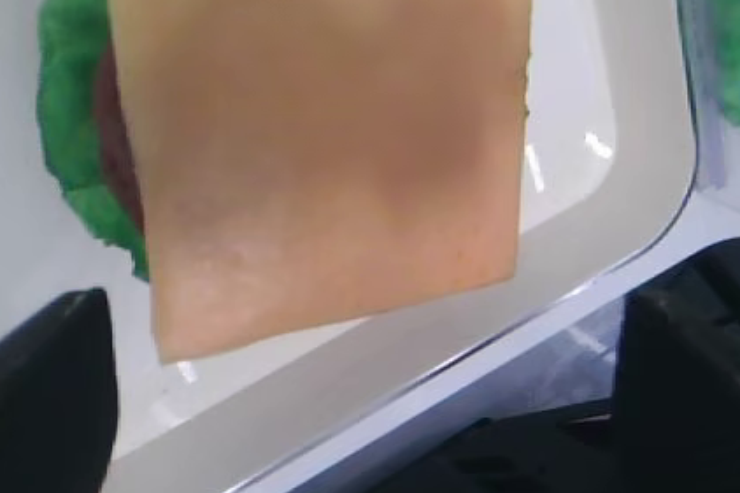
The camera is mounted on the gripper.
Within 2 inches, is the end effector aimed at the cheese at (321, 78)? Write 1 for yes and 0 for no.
1

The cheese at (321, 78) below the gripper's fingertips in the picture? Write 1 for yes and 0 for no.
0

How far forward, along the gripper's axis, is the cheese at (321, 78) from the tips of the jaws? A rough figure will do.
0.06 meters

